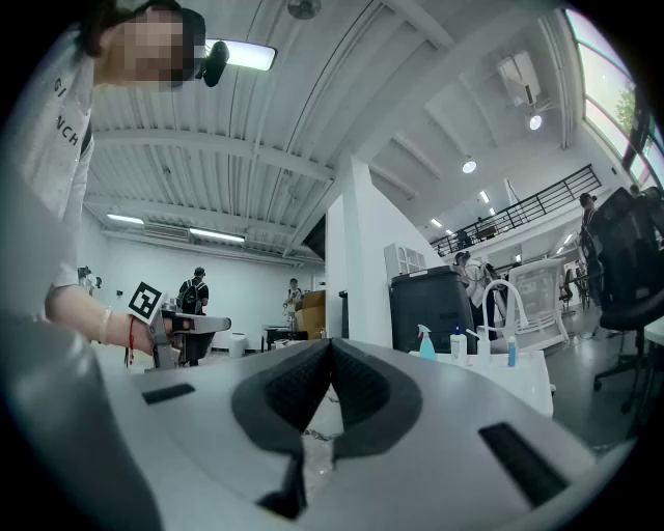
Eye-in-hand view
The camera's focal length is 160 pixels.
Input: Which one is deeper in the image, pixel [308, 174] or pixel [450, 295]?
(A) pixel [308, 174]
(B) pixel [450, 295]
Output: A
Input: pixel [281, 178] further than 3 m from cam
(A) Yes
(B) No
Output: B
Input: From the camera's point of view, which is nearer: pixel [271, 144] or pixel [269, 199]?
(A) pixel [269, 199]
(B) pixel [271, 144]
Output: B
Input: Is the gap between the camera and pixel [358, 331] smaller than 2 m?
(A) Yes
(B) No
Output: A
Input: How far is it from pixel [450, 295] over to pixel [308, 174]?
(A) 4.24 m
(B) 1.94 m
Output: B
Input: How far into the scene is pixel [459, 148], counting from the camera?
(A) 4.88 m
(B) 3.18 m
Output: B
